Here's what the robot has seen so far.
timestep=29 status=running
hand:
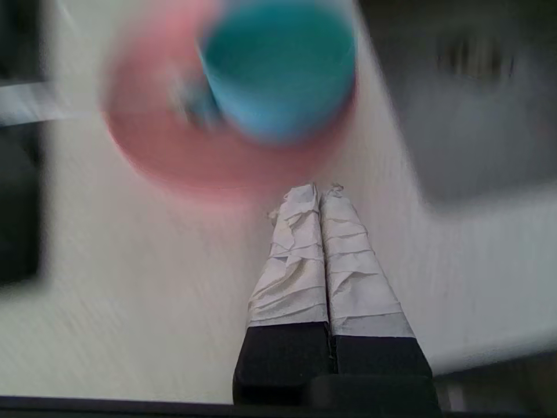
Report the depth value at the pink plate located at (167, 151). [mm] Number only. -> 289
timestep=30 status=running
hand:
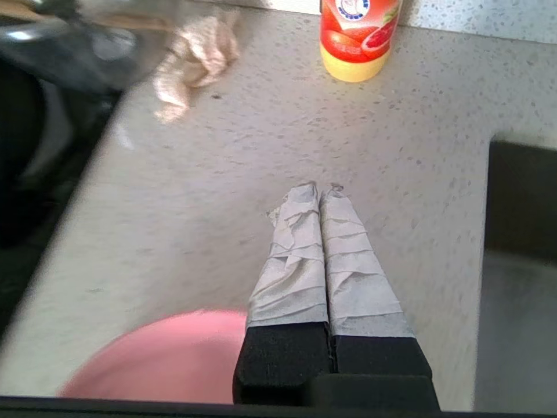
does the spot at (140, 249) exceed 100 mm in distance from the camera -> Yep
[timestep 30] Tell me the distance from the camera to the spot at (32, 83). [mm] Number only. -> 314
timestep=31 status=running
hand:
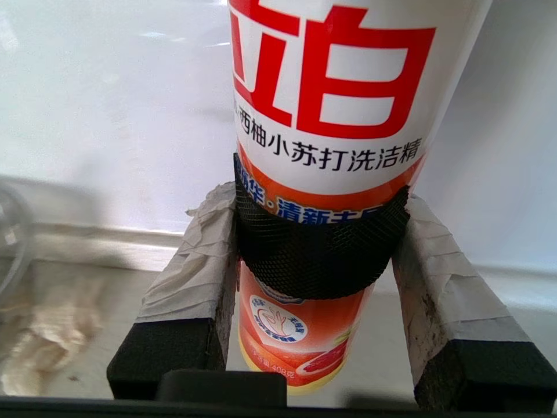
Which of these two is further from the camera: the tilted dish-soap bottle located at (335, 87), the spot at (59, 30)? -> spot at (59, 30)
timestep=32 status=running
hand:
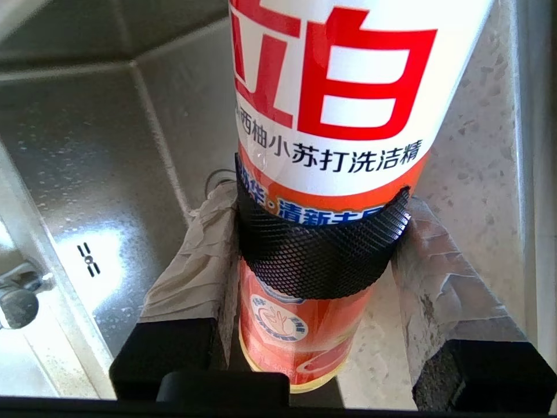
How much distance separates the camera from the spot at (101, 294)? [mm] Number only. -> 507
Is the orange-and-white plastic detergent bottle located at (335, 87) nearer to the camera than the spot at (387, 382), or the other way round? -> orange-and-white plastic detergent bottle located at (335, 87)
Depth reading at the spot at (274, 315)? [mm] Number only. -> 127
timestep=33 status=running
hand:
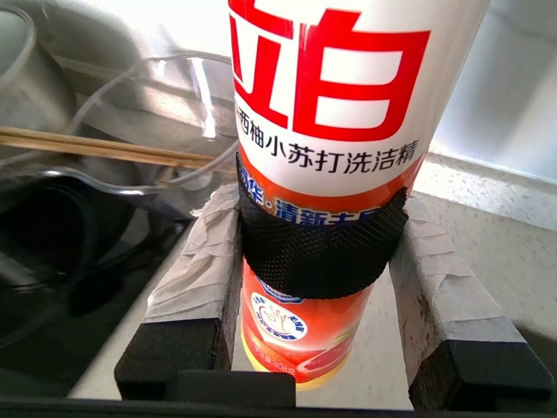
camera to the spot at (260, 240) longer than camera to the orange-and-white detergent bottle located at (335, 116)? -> Yep
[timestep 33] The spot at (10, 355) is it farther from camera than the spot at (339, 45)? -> Yep
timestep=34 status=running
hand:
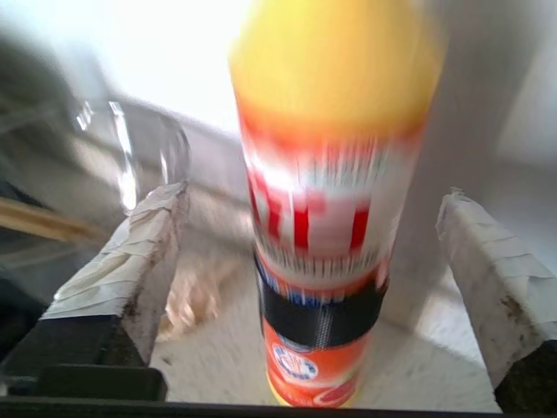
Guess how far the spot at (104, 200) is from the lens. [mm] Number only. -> 352
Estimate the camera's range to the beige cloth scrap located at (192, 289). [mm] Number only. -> 251
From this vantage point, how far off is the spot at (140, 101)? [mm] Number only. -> 300
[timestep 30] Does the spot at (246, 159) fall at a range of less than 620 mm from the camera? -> Yep
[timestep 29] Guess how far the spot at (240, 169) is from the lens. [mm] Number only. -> 288
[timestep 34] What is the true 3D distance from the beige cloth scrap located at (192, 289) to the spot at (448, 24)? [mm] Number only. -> 208
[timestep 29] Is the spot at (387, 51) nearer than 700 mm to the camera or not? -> Yep
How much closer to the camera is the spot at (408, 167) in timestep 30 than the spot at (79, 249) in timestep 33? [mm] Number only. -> 111
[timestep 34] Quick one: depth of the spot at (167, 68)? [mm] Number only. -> 267
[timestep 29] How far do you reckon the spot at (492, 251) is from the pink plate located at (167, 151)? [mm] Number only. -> 250
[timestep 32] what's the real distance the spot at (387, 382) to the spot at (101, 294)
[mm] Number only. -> 422
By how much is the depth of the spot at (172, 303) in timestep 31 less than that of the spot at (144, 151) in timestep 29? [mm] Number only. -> 197
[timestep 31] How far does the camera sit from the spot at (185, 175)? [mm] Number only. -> 304
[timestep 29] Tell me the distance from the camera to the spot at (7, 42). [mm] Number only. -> 332
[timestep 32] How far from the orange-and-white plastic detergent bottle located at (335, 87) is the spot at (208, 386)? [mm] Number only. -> 58
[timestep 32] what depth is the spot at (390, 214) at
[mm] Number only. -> 100
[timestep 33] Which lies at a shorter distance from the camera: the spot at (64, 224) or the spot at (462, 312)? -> spot at (462, 312)
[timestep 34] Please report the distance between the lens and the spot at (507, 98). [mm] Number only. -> 169
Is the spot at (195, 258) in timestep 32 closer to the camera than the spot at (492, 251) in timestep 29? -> Yep
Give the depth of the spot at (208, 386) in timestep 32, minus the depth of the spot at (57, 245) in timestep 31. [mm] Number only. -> -279
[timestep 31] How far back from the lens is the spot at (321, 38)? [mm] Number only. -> 67
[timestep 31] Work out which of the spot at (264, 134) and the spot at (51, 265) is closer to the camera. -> spot at (264, 134)
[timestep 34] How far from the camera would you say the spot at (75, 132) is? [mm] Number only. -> 341
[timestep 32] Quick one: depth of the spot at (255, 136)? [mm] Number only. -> 88
